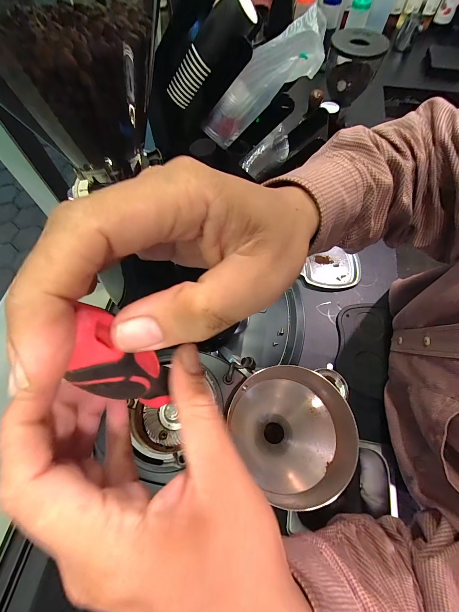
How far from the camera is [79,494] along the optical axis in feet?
0.322

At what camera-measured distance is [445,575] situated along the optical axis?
0.205 metres

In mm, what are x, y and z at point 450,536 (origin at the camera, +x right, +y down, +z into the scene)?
(193, 201, 237)

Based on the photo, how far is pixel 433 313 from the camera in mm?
324

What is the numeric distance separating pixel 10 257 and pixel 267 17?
2156 millimetres

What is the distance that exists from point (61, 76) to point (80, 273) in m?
0.160

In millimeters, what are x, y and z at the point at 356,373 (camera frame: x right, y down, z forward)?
(253, 135, 543)

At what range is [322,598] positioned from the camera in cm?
14.6

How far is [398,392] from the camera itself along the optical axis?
41.2 cm

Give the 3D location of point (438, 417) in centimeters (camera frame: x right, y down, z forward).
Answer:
(20.7, 11.1, 27.0)

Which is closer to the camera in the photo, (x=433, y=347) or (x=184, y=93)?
(x=433, y=347)

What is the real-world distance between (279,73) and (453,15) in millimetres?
1298

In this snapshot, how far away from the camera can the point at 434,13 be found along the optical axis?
3.594 ft

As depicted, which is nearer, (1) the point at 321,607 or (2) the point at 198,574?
(2) the point at 198,574

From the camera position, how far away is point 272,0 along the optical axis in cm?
88.1

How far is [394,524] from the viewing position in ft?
0.909

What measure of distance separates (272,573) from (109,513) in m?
0.078

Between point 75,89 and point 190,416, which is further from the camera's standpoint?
point 75,89

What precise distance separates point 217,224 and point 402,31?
60.77 inches

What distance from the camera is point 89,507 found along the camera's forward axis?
0.097 metres

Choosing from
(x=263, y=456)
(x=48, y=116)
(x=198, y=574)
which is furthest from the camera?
(x=263, y=456)

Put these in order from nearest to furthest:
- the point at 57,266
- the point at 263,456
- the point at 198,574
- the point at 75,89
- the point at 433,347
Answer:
the point at 57,266 → the point at 198,574 → the point at 75,89 → the point at 433,347 → the point at 263,456
